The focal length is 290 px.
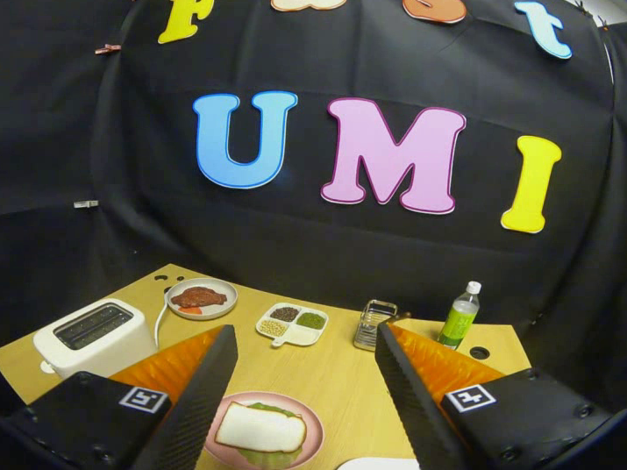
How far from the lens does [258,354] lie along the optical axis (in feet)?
1.91

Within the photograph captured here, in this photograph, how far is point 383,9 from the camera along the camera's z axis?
1.763 ft

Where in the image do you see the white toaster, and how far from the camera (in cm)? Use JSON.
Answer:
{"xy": [94, 335], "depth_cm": 33.1}

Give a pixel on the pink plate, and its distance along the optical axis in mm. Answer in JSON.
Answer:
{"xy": [313, 420], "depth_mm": 374}

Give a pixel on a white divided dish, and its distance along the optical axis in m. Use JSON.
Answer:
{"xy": [293, 324], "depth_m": 0.691}

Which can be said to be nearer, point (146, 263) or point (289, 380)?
point (289, 380)

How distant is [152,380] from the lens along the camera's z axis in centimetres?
8.4

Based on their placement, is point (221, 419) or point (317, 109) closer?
point (221, 419)

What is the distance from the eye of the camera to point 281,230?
32.75 inches

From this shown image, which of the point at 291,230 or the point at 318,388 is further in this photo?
the point at 291,230

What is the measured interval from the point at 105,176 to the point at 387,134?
1.04 m

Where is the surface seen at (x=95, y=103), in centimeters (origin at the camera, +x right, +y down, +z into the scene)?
(-91.3, -60.7, 81.1)

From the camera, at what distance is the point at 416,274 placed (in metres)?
0.77

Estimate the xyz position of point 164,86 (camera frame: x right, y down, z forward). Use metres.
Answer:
(-0.525, -0.586, 0.779)

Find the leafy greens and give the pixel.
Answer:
[272, 459]

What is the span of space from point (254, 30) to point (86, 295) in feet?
4.16

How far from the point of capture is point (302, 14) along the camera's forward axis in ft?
1.95

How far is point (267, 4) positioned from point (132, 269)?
126.3 centimetres

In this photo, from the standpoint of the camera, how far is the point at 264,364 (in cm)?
55.1

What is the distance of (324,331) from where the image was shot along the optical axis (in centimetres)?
69.3

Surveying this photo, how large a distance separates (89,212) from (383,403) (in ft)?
3.98

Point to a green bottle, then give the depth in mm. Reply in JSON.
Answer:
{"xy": [459, 316], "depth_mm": 533}

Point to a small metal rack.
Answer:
(376, 321)
